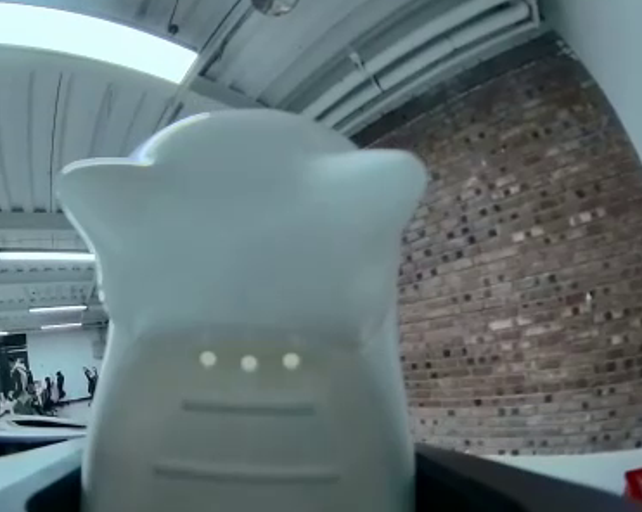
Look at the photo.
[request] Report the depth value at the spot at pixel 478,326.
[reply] Approximately 1.33 m.
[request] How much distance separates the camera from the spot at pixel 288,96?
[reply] Approximately 1.81 m.
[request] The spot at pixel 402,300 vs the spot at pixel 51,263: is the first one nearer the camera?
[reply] Yep.
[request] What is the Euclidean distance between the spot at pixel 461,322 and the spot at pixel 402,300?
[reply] Approximately 0.36 m.
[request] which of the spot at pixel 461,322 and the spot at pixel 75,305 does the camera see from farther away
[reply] The spot at pixel 75,305.
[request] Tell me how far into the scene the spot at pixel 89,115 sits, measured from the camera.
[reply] Approximately 1.23 m.
